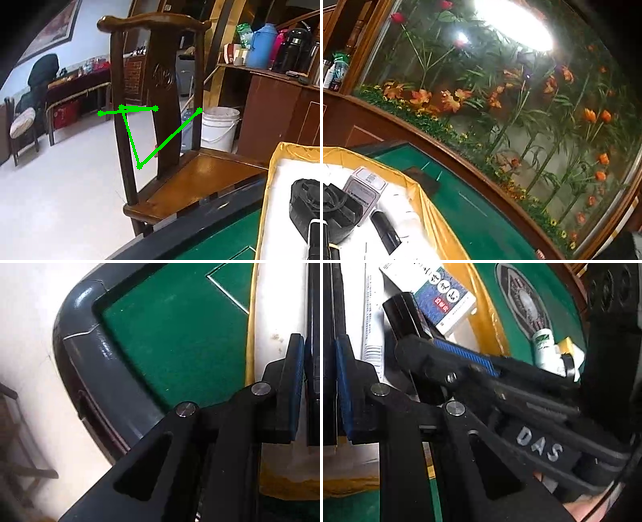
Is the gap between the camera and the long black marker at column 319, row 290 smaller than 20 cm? yes
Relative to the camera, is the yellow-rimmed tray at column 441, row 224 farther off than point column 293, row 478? yes
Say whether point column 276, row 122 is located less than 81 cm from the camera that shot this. no
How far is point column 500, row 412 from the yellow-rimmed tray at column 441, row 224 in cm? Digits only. 22.0
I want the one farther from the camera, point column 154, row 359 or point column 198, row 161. point column 198, row 161
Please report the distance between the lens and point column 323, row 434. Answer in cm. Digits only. 9.1
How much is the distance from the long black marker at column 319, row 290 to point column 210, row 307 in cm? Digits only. 7.3
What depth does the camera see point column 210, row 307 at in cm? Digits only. 14.9
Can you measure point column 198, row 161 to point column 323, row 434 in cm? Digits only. 84.5
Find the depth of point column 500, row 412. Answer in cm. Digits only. 6.2
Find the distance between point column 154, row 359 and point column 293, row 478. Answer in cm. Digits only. 10.1
